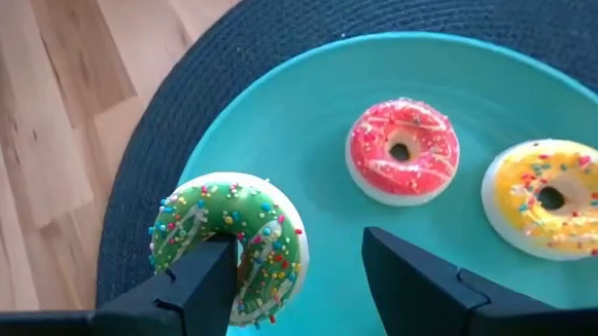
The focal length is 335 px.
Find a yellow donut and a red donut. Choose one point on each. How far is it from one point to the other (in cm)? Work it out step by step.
Yellow donut: at (550, 197), depth ≈ 14.6 cm
Red donut: at (404, 151), depth ≈ 16.1 cm
Offset in the image plane ≈ 6.3 cm
Depth offset = 16.1 - 14.6 = 1.5 cm
Total distance = √(offset in the image plane² + depth offset²) = √(6.3² + 1.5²) = 6.5 cm
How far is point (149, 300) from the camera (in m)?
0.06
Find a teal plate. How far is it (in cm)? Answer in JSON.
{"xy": [331, 89], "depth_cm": 16.8}
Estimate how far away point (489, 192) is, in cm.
14.6
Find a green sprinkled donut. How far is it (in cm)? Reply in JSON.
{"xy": [268, 228], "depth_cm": 9.7}
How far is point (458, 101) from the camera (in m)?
0.17
